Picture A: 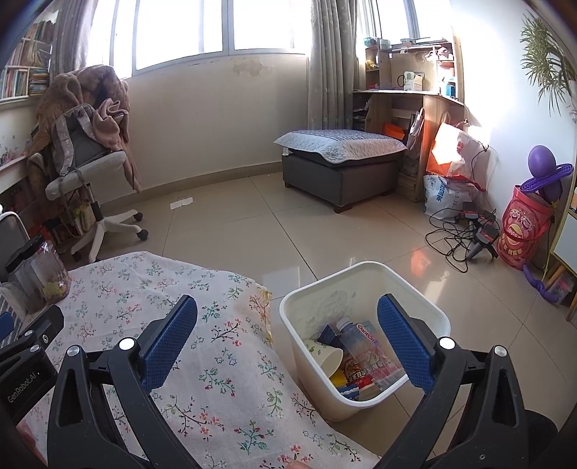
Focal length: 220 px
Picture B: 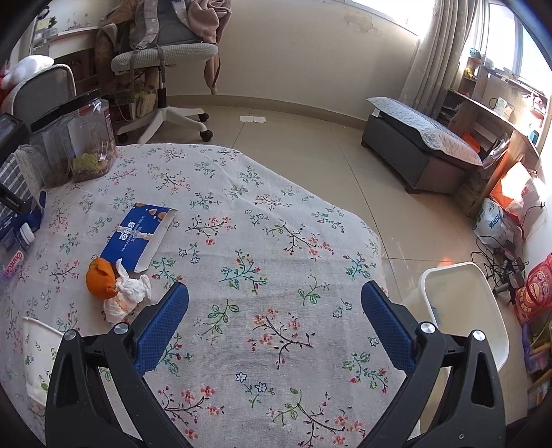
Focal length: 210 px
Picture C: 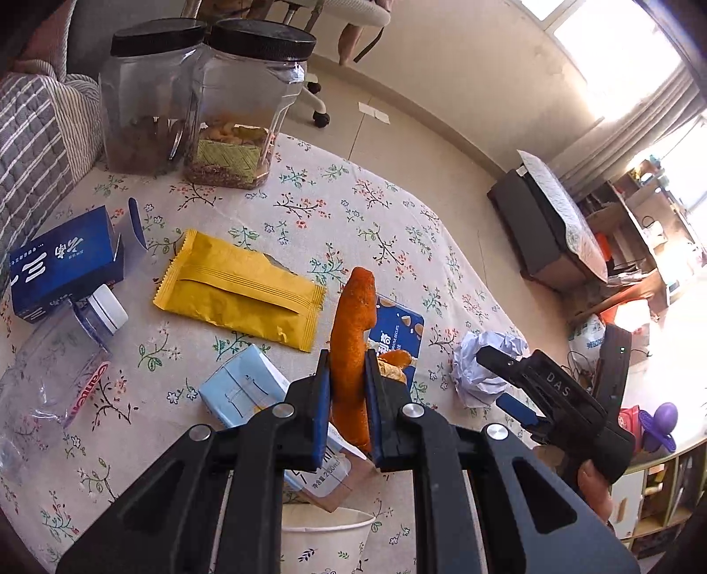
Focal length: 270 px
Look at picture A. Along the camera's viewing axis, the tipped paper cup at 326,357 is 365 mm out.
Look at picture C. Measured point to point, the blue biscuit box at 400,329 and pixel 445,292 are 118 mm apart.
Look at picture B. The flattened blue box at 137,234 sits 202 mm from the camera.
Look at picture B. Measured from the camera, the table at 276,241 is 248 mm away.
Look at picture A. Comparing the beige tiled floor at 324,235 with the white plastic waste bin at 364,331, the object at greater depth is the beige tiled floor.
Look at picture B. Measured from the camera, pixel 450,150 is 742 mm away.
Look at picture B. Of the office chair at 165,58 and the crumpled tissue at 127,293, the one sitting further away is the office chair.
